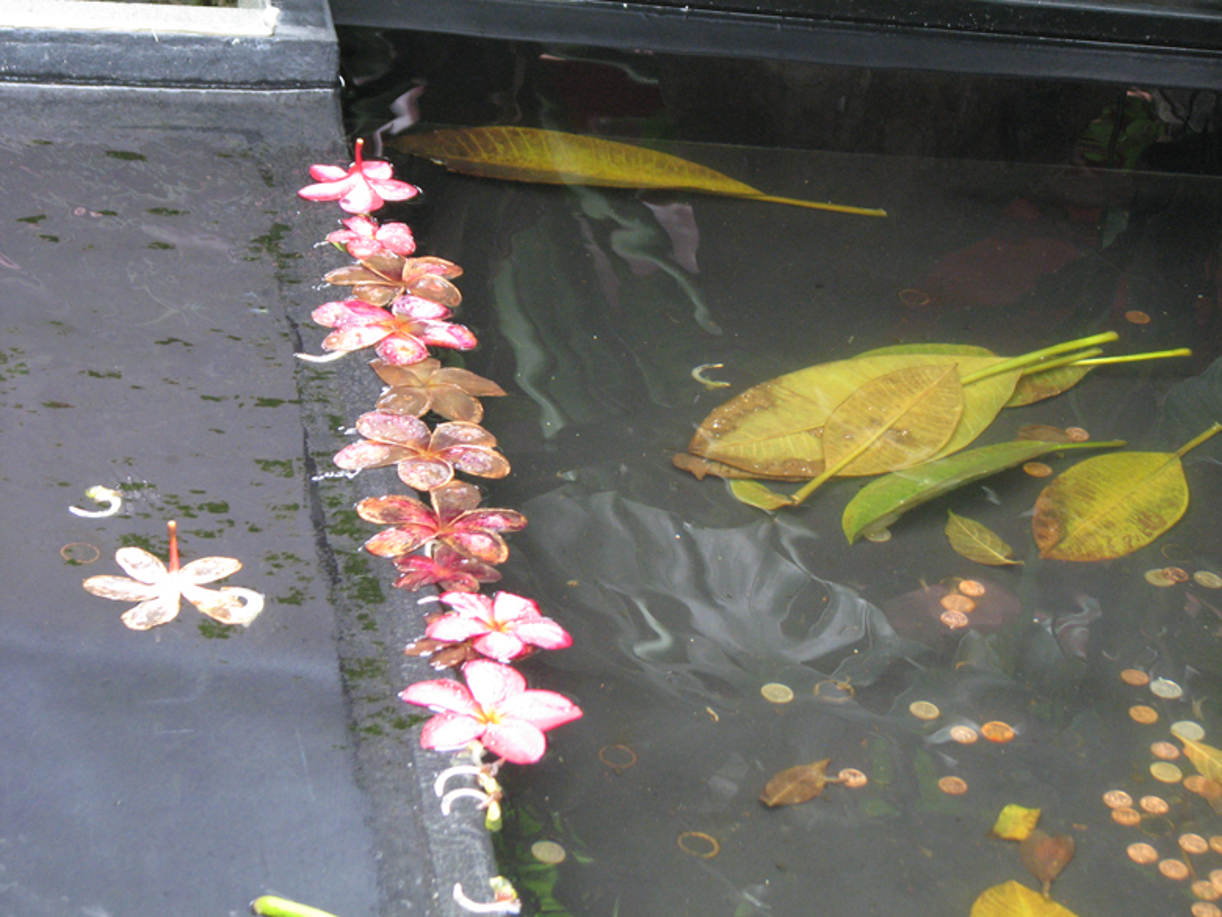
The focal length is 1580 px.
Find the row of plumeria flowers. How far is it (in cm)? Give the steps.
Location: (455, 510)
Opposite edges: (361, 140), (517, 905)
Size in pixels = √((517 − 361)² + (905 − 140)²) = 781 px
Actual size ≈ 42.6 cm
Distance = focal length × actual size ÷ size in pixels = 1580 × 42.6 ÷ 781 = 86.2 cm
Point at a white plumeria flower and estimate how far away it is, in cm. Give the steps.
Location: (174, 587)
Opposite edges: (85, 580), (262, 596)
Size in pixels = √((262 − 85)² + (596 − 580)²) = 178 px
Actual size ≈ 8.5 cm
Distance = focal length × actual size ÷ size in pixels = 1580 × 8.5 ÷ 178 = 75.4 cm
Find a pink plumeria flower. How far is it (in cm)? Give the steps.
Location: (491, 712)
Opposite edges: (400, 696), (577, 718)
Size in pixels = √((577 − 400)² + (718 − 696)²) = 178 px
Actual size ≈ 8.3 cm
Distance = focal length × actual size ÷ size in pixels = 1580 × 8.3 ÷ 178 = 73.7 cm
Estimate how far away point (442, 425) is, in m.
0.911
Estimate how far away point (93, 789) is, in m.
0.672
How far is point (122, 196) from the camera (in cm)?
109.2
